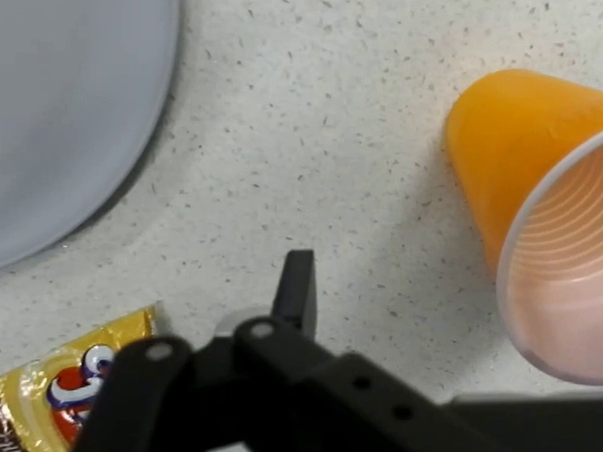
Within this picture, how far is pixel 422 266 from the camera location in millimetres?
296

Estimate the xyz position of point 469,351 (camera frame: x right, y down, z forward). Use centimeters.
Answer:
(9.6, 7.1, 32.4)

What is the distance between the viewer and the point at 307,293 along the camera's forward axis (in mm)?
136

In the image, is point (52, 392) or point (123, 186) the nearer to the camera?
point (123, 186)

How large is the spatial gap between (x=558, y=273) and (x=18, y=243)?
22.2 cm

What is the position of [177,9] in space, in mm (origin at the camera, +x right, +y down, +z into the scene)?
(-46, -82, 221)

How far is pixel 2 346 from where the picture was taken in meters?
0.305

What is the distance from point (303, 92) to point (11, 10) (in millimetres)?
114

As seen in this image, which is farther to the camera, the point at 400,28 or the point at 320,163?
the point at 320,163

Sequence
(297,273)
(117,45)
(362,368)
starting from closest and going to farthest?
(362,368) → (297,273) → (117,45)

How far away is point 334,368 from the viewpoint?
0.095 metres

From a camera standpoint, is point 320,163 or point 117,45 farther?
point 320,163

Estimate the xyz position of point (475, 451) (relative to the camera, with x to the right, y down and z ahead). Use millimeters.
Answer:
(22, 29, 73)

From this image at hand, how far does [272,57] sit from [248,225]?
3.16 inches

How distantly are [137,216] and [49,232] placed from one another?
0.117 ft

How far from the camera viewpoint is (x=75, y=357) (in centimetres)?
30.3

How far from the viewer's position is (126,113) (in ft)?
0.797

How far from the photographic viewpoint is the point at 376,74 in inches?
9.74

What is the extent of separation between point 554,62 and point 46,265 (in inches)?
9.87

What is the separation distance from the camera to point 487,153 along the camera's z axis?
19.0 centimetres

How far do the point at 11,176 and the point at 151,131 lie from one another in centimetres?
6.5

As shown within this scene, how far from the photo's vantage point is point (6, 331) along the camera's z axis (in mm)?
301

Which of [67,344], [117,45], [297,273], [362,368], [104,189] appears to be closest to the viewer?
[362,368]
